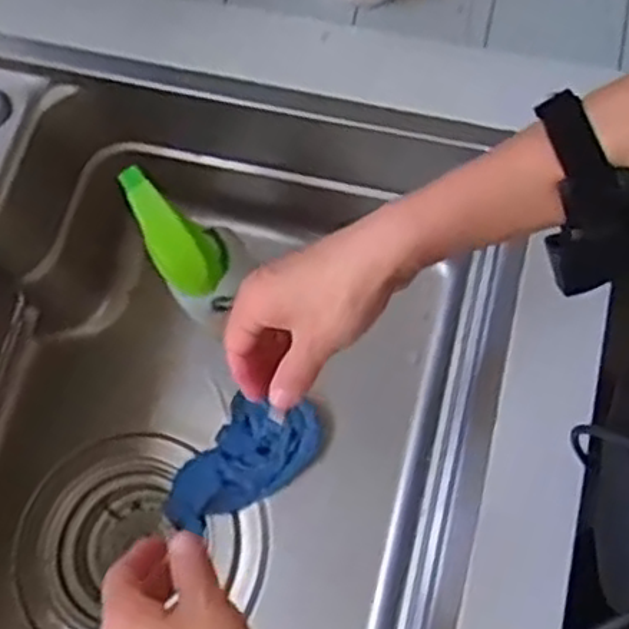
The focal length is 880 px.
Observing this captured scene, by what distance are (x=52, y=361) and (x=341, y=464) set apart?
27.9 centimetres

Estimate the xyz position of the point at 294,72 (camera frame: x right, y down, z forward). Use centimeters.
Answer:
(-1.6, -18.6, 66.9)

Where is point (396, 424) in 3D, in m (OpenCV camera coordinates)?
(0.076, 0.100, 0.818)

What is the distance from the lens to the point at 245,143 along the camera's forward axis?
0.707 metres

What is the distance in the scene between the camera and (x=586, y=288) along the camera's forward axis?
17.85 inches

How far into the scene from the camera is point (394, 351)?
79.8cm

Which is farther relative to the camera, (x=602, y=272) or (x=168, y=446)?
(x=168, y=446)

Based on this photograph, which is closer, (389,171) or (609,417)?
(609,417)

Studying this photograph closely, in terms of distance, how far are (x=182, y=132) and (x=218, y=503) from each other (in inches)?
12.37

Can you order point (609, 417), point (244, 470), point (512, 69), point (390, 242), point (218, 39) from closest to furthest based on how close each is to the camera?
1. point (390, 242)
2. point (609, 417)
3. point (512, 69)
4. point (218, 39)
5. point (244, 470)

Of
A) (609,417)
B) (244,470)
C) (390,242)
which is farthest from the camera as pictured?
(244,470)

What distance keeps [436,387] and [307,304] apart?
0.677ft

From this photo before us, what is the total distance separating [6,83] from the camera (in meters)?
0.678

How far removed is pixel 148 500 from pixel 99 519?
0.142 ft

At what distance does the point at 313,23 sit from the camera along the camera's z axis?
638 mm

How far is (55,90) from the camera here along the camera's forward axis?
2.263 feet

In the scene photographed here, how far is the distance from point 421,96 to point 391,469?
35.3 centimetres

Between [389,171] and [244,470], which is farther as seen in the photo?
[244,470]

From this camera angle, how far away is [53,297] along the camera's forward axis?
2.745 feet

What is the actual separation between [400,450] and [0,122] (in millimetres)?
436

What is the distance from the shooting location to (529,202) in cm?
41.3

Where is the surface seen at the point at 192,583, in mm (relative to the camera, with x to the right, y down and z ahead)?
(-56, 127, 445)

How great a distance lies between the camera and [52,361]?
844 millimetres
